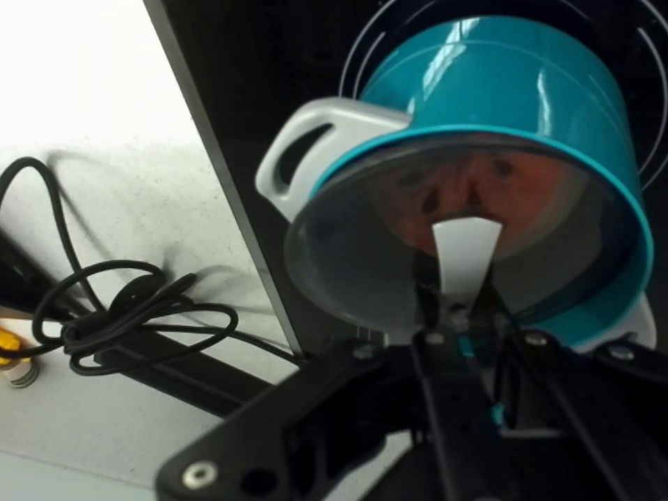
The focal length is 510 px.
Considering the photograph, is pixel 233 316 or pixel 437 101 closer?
pixel 437 101

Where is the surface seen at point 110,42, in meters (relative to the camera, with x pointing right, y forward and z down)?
(-0.104, 0.245, -0.098)

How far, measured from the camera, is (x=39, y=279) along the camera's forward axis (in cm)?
44.1

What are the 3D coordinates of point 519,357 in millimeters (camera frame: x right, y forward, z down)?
(44, 118, 25)

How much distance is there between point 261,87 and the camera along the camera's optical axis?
237 mm

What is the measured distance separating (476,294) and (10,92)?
279 millimetres

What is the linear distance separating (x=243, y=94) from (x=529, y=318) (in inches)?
6.38

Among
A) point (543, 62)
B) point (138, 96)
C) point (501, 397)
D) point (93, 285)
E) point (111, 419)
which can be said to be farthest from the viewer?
point (111, 419)

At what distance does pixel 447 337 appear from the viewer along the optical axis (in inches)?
4.95

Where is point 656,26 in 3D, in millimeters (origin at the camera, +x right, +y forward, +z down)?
(111, 171, -77)

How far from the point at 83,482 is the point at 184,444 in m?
0.109

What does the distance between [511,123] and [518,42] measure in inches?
1.93

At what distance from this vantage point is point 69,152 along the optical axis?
316mm

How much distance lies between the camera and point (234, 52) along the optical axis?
0.745 ft

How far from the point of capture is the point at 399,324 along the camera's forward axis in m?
0.196

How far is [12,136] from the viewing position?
31.9 centimetres

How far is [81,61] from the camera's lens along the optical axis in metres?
0.260

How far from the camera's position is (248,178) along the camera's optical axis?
0.286 metres

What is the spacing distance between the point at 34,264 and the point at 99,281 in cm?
6.0

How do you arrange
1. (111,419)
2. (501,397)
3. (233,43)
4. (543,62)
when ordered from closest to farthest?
(501,397) < (543,62) < (233,43) < (111,419)

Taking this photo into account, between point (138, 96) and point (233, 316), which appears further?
point (233, 316)

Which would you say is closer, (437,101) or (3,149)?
(437,101)
